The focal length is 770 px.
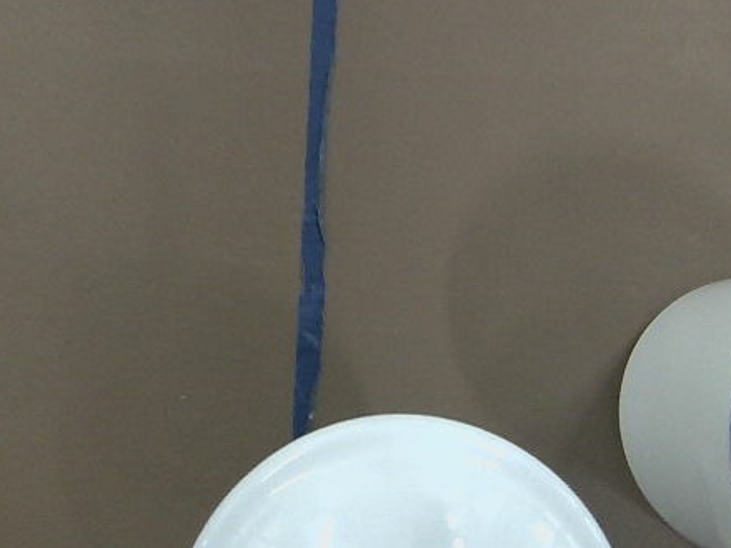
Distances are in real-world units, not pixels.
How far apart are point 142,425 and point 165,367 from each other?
22 millimetres

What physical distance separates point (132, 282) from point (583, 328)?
16.6cm

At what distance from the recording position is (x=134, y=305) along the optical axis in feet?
0.919

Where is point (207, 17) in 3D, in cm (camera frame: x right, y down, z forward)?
(-6.0, -9.8, 29.1)

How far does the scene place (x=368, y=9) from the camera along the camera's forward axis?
0.965 ft

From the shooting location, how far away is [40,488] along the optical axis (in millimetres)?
273

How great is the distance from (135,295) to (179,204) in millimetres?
37

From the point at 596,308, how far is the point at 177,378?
155 millimetres

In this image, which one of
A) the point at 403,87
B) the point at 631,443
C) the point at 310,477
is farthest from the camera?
the point at 403,87

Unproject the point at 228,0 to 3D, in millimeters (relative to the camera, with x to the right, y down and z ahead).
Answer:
(-52, -104, 292)

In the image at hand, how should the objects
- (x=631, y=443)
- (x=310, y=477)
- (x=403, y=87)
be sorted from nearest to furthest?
1. (x=310, y=477)
2. (x=631, y=443)
3. (x=403, y=87)

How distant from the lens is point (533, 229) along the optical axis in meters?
0.289

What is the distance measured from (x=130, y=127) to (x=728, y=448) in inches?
8.79

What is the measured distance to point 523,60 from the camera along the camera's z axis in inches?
11.60

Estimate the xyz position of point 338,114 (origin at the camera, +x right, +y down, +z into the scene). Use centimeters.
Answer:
(-1.0, -6.0, 29.0)

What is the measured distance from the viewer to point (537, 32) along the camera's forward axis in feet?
0.970

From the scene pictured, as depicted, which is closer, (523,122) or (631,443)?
(631,443)

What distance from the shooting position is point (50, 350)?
27.8cm

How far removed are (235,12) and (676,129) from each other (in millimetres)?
173

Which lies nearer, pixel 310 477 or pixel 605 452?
pixel 310 477

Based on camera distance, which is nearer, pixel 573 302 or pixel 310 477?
pixel 310 477

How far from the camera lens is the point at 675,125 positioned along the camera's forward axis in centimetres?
29.4

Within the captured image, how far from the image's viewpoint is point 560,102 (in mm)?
294
